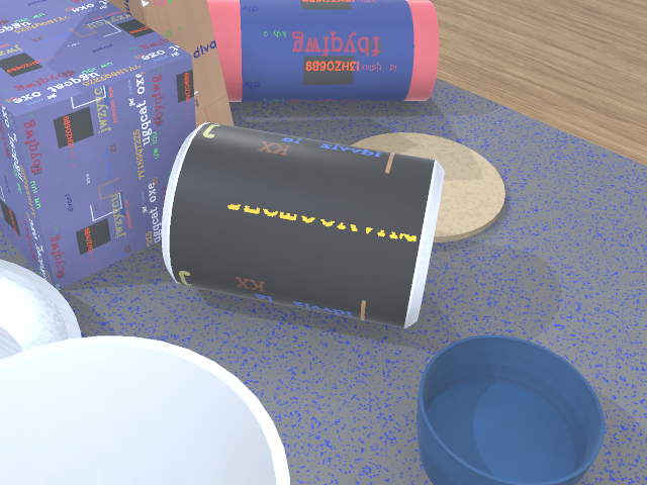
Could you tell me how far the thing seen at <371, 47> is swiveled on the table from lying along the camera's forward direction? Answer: Approximately 81°
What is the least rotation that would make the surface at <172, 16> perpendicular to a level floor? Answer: Approximately 0°
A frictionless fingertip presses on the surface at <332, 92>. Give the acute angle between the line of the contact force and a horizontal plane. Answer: Approximately 26°
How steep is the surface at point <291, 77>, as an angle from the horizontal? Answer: Approximately 88°
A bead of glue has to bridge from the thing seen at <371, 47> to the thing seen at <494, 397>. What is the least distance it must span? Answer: Approximately 20.7 cm
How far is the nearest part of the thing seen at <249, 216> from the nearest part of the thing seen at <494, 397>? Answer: Approximately 2.1 cm
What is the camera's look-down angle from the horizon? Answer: Approximately 41°
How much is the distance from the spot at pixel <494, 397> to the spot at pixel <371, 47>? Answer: Approximately 22.8 cm
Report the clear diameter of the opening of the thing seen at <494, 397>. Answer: Approximately 6.5 cm
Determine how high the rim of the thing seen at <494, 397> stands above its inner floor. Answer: Approximately 2.4 cm
